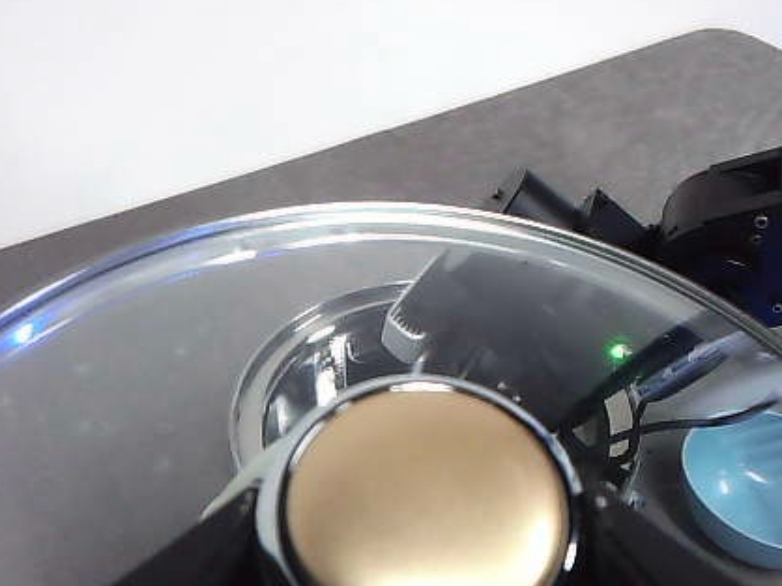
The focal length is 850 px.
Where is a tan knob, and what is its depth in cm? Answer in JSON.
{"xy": [427, 508], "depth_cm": 10.5}
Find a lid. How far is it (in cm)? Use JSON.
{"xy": [60, 457], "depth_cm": 17.2}
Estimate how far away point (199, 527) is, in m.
0.111
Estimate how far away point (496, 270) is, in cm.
20.9
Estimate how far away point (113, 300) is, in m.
0.186
